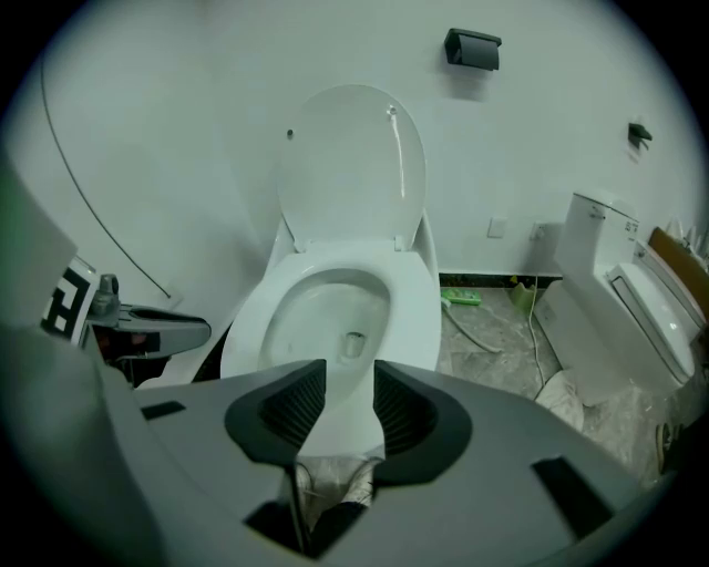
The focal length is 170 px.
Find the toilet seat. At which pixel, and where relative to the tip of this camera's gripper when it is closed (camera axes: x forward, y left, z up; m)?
(420, 300), offset (0.157, -0.118, 0.019)

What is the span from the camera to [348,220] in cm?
40.3

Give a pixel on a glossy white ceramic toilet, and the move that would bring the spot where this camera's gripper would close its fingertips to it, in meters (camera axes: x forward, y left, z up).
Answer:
(249, 333), offset (0.169, 0.187, -0.048)

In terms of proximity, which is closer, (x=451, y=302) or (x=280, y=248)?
(x=280, y=248)

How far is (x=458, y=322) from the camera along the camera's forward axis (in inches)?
26.32

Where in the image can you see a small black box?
(473, 48)

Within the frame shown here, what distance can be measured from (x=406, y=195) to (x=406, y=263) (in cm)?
15.3

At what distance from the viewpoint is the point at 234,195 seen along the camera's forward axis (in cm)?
73.7

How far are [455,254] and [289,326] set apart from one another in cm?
78.3

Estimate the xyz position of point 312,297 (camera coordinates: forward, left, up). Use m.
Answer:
(0.431, 0.106, -0.045)

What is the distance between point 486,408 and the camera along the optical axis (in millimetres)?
43

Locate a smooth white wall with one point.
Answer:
(167, 90)

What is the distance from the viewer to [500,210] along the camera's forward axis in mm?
558

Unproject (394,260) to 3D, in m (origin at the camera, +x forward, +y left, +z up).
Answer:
(0.345, -0.088, 0.041)

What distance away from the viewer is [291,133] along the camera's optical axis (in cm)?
32.2

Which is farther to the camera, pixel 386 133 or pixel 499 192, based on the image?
pixel 499 192

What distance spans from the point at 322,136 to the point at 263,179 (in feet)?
1.817

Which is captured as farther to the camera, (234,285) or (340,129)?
(234,285)

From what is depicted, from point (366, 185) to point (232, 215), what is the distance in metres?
0.784

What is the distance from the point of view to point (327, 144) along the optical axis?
1.081 ft

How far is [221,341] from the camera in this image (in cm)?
64.9
